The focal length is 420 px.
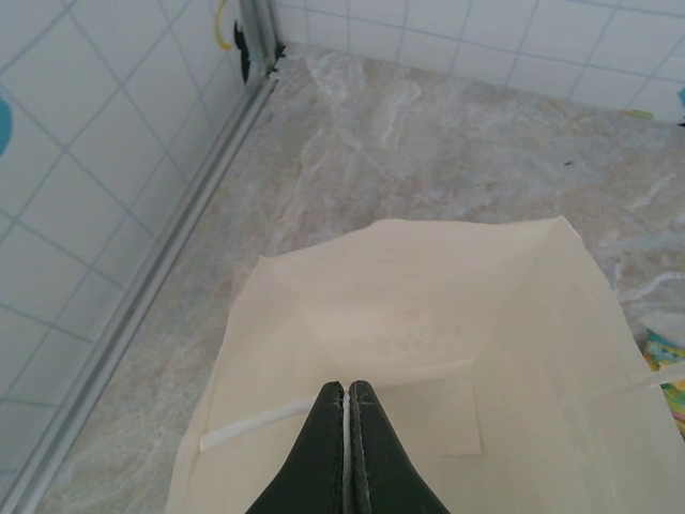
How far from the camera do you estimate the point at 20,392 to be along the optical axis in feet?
1.25

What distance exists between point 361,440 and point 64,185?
397mm

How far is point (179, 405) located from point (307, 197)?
25.0cm

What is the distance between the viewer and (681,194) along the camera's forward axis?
451mm

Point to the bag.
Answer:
(428, 321)

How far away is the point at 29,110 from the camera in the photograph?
31.6 cm

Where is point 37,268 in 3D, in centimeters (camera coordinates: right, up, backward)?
(-26.5, -0.8, -36.2)

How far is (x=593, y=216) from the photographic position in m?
0.45

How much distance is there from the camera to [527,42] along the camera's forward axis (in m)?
0.49

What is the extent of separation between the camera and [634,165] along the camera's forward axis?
470 mm

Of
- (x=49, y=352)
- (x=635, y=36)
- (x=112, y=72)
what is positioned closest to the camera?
(x=112, y=72)

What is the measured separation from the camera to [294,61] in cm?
56.8

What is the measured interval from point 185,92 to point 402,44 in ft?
0.93

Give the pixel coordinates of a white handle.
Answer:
[252, 420]

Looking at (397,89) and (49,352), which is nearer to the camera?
(49,352)

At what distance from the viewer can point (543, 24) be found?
1.529 feet

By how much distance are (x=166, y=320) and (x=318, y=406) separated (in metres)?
0.39

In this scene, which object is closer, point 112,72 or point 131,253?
point 112,72

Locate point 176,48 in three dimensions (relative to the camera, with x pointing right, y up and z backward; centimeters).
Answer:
(-17.8, 22.7, -44.9)
